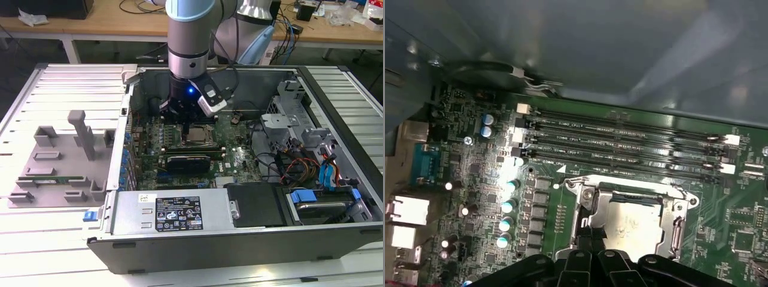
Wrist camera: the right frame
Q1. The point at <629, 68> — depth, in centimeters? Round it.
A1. 11cm

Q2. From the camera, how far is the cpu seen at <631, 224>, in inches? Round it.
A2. 7in

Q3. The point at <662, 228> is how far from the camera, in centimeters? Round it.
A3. 18cm

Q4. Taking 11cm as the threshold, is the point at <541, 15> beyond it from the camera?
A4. no

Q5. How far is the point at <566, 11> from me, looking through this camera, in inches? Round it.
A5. 3in

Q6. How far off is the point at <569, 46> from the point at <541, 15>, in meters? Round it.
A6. 0.02m

